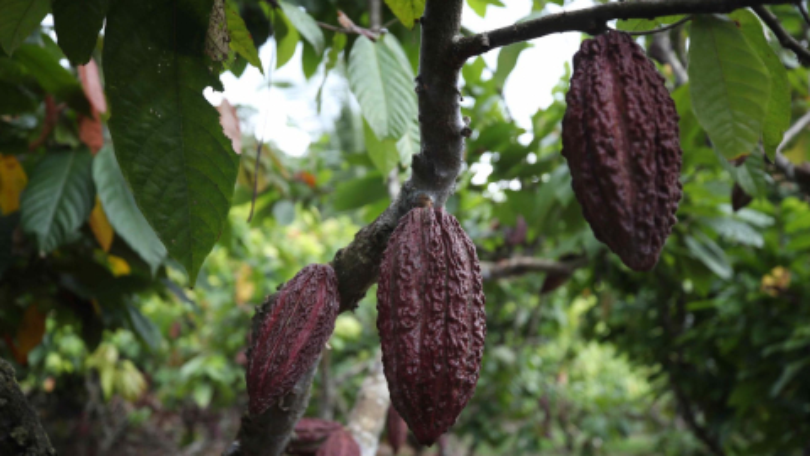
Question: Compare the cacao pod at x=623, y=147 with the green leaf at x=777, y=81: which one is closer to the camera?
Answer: the cacao pod

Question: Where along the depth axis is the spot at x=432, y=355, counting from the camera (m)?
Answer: 0.627 meters

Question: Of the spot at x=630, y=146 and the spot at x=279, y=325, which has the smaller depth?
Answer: the spot at x=630, y=146

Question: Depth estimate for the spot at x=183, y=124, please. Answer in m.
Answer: 0.687 meters

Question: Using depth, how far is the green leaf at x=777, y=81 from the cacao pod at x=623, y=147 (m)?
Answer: 0.211 meters

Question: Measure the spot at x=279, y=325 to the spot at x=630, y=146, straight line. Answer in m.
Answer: 0.354 meters

